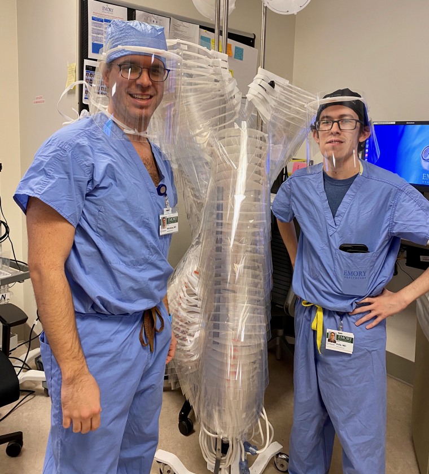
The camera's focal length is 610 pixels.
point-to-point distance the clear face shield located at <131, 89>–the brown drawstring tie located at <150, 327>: 0.6 m.
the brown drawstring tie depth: 1.6 m.
